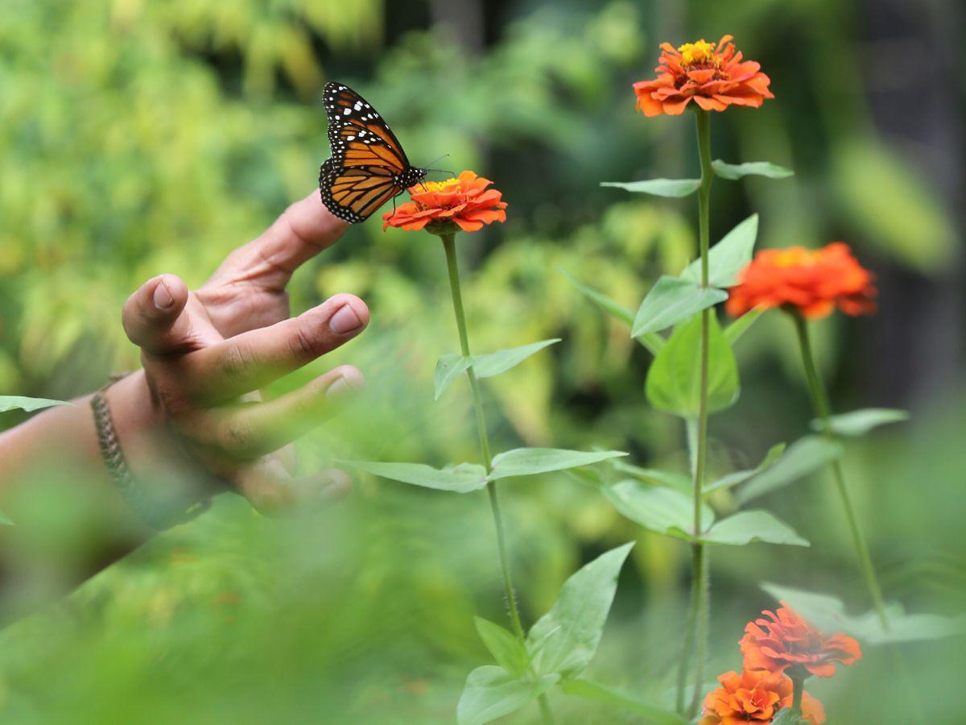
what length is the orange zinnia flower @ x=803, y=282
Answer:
0.060 m
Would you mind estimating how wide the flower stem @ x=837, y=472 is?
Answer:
0.004 m
